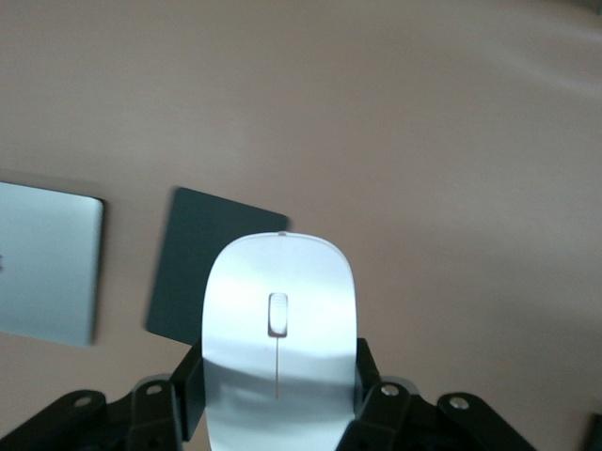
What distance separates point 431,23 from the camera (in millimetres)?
435

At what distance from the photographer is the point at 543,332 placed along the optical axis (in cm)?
46.0

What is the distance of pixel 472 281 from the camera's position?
18.17 inches

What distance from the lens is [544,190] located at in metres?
0.443

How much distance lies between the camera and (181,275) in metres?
0.492

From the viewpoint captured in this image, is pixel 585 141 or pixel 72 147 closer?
pixel 585 141

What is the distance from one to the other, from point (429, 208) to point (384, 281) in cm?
10.9

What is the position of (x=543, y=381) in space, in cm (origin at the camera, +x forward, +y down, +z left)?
(46.6, 19.6, -30.9)

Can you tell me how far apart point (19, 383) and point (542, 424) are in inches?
28.81

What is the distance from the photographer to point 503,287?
45.9 centimetres

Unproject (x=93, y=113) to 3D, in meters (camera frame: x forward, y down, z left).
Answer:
(0.480, -0.155, 0.279)

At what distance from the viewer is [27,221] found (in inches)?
19.44

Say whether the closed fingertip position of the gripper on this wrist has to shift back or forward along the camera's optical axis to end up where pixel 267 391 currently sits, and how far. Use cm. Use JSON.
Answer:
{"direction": "back", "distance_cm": 3.4}

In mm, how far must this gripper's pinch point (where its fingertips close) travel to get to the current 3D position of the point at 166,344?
398

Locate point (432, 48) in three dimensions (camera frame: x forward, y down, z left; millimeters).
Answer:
(437, -219, -155)

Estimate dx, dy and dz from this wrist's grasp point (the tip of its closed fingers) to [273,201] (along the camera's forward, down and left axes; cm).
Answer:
(30.8, -9.8, 2.9)

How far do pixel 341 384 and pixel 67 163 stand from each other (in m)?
0.512

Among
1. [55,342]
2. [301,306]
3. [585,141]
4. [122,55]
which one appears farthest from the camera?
[55,342]

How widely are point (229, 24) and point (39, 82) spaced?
0.877 feet

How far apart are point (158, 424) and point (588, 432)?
59.0 cm

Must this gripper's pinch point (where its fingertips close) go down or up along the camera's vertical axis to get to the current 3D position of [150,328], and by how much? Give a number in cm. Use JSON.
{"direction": "down", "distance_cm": 7.5}

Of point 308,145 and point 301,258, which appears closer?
point 301,258

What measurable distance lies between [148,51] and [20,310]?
401 millimetres

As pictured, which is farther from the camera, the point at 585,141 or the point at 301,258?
the point at 585,141

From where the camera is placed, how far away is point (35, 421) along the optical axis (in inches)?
3.84

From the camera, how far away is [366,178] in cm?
45.9

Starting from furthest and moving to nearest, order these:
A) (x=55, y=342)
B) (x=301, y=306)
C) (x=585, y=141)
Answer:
(x=55, y=342) > (x=585, y=141) > (x=301, y=306)
